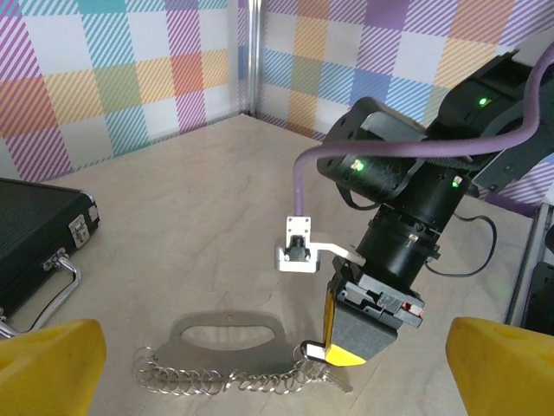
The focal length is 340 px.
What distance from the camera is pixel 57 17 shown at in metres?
0.554

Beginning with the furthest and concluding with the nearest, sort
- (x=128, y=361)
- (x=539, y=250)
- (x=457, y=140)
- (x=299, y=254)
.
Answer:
1. (x=539, y=250)
2. (x=128, y=361)
3. (x=299, y=254)
4. (x=457, y=140)

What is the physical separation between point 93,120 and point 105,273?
0.371 m

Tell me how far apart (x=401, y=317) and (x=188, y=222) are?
0.359 meters

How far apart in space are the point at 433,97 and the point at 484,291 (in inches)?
16.80

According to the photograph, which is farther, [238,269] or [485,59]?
[485,59]

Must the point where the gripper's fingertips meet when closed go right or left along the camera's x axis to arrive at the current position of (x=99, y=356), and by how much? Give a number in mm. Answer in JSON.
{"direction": "left", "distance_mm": 49}

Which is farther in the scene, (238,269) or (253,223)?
(253,223)

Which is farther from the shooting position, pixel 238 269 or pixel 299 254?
pixel 238 269

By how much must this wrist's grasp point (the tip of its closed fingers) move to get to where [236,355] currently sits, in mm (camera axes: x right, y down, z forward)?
(-38, 118, 260)

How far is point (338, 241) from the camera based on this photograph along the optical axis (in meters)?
0.296

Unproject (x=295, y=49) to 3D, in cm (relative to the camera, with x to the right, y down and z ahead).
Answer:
(5.9, -40.3, 85.7)

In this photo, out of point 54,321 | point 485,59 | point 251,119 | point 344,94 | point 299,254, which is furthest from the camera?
point 251,119

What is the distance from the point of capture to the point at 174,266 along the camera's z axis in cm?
45.2

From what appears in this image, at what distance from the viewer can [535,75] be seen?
0.221m

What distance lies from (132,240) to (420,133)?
0.408 metres

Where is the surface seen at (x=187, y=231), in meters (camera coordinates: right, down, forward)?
(-0.128, 0.034, 0.513)

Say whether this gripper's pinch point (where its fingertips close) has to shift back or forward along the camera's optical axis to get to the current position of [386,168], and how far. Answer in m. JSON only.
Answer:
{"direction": "forward", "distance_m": 0.158}

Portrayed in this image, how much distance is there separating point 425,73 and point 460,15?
0.112m

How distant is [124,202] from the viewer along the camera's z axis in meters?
0.566

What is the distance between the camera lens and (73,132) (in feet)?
2.105

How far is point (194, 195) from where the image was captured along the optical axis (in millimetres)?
596

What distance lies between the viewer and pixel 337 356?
0.296m

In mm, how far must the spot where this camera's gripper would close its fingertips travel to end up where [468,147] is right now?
163

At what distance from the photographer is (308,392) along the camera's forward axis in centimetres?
32.7

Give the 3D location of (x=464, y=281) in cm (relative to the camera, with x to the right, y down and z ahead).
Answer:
(26.3, 9.9, 46.2)

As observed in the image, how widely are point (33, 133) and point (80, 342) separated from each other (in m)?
0.649
